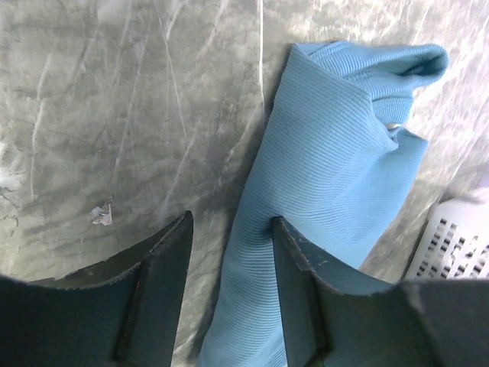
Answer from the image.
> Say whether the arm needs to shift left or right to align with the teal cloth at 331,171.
Right.
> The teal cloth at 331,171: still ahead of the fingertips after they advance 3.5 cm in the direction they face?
No.
